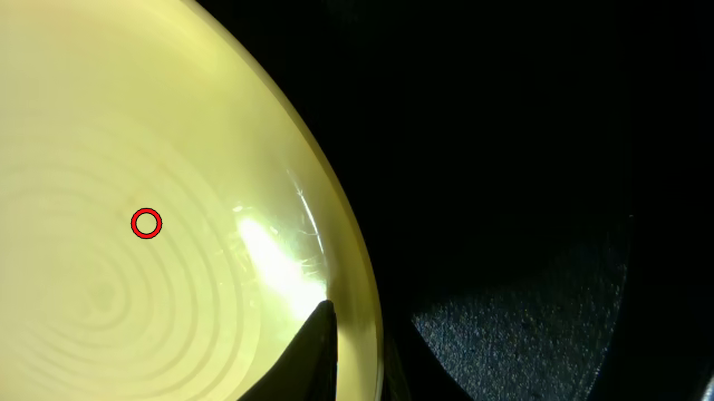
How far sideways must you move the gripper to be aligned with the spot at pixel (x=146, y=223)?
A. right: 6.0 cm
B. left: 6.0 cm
B

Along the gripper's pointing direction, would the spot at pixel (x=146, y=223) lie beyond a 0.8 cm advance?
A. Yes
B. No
A

